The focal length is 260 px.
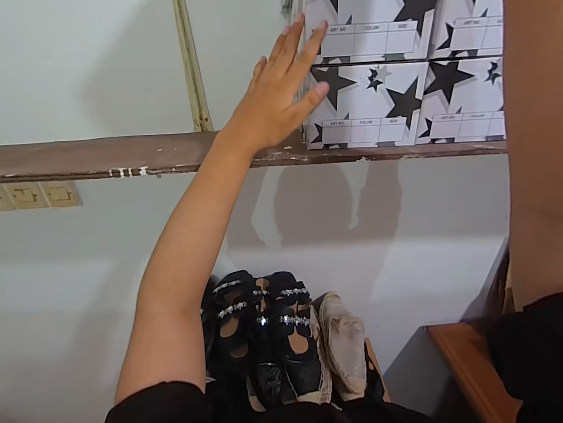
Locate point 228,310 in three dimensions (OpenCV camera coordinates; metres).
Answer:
(-0.130, 0.243, 0.637)

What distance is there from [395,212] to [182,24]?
682 millimetres

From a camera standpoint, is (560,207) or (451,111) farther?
(451,111)

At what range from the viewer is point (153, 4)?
0.483 m

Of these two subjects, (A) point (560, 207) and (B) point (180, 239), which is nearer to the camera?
(A) point (560, 207)

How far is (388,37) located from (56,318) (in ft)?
4.379

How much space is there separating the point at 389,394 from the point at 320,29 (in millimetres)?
863

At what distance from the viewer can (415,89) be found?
32.6 centimetres

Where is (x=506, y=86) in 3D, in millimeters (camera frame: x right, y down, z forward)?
(166, -92, 190)

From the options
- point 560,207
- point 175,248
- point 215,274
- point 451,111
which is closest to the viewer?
point 560,207

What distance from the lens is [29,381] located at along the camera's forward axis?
961mm

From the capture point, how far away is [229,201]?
0.961 feet

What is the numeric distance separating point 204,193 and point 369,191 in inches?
21.35

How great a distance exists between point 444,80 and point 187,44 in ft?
1.579

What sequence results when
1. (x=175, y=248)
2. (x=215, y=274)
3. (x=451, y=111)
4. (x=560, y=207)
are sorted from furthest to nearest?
(x=215, y=274)
(x=451, y=111)
(x=175, y=248)
(x=560, y=207)

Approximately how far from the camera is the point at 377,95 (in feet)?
1.079

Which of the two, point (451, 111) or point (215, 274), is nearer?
point (451, 111)

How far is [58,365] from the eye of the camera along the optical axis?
1.047m

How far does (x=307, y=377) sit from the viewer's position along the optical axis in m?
0.583

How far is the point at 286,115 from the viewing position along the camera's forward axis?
0.290 meters

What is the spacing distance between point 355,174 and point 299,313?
0.393m

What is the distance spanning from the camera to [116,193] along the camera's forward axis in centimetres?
65.7

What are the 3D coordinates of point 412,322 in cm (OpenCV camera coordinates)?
(44.5, 37.6, 87.9)
